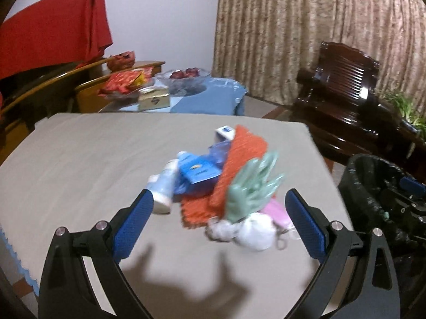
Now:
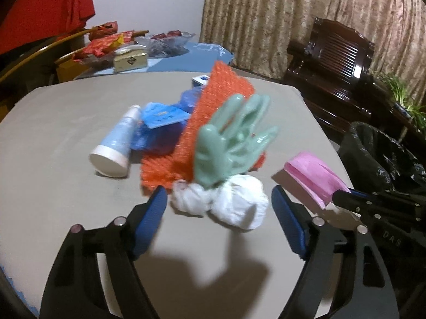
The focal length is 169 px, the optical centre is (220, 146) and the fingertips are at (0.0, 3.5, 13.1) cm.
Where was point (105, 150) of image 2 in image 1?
[155, 196]
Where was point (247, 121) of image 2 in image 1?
[261, 175]
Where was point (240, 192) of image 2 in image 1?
[256, 225]
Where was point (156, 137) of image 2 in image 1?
[195, 185]
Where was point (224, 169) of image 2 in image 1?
[245, 209]
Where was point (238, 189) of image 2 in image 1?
[254, 223]
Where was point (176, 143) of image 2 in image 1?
[211, 193]
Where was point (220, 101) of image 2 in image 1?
[242, 162]
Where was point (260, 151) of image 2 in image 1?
[271, 194]
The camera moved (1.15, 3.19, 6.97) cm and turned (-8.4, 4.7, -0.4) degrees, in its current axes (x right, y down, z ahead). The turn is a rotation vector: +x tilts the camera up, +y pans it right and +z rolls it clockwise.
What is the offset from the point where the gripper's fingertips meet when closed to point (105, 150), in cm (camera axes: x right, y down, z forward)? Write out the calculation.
In image 1: (155, 196)
Lens distortion: too large to triangulate
Depth ~ 14.9 cm
Right of the camera ~ -12.3 cm
Down from the camera ~ 0.5 cm
Offset = (right, down, depth) - fingertips = (-12.3, 0.5, 14.9) - (0.0, 3.5, 13.1) = (-12.3, -3.0, 1.8) cm
If I closed now, would that point be between the fingertips? no
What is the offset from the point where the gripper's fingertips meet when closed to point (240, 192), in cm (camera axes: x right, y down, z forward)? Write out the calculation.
In image 1: (256, 225)
Lens distortion: too large to triangulate
Depth ~ 14.4 cm
Right of the camera = (x - centre x) * depth / focal length = (240 - 220) * 14.4 / 169 = 1.7 cm
Down from the camera = (y - centre y) * depth / focal length = (192 - 146) * 14.4 / 169 = 3.9 cm
Offset = (right, down, depth) - fingertips = (1.7, 3.9, 14.4) - (0.0, 3.5, 13.1) = (1.7, 0.4, 1.3) cm
If I closed now, would that point be between the fingertips? maybe
